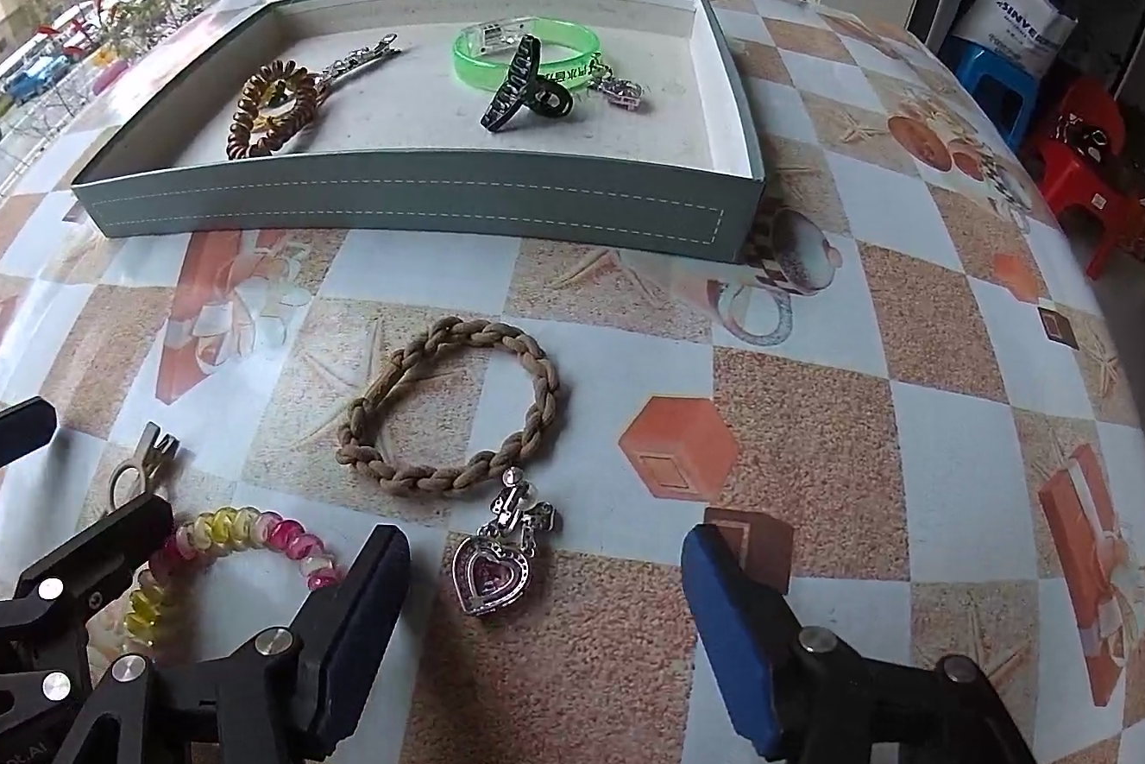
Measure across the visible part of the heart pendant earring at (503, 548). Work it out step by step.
Real size ≈ 1.5 cm
Edge pixels: (477, 532), (532, 566)
Size in the image = √((532 - 477)² + (566 - 532)²) = 65 px
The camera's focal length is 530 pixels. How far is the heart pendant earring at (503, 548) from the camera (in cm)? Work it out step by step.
Distance from the camera = focal length · real size / size in the image = 530 · 1.5 / 65 = 12.2 cm
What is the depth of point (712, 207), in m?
0.148
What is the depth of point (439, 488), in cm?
12.7
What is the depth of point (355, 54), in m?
0.228
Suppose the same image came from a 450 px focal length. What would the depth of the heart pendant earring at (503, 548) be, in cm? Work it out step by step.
Distance from the camera = focal length · real size / size in the image = 450 · 1.5 / 65 = 10.4 cm
